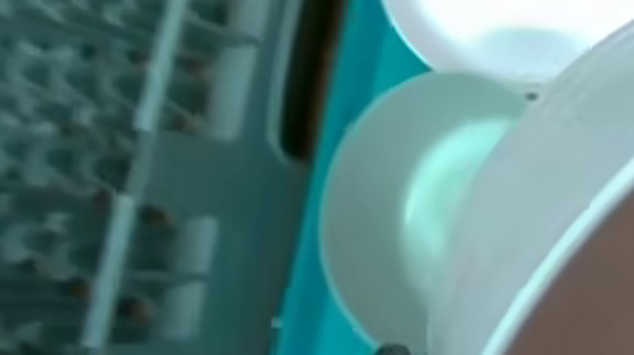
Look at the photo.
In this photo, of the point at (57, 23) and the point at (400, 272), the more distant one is the point at (57, 23).
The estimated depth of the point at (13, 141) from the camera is 57.5 centimetres.
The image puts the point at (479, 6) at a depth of 36.8 centimetres.
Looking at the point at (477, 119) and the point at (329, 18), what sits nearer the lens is the point at (477, 119).
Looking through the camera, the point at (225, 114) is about 39.3 centimetres away.
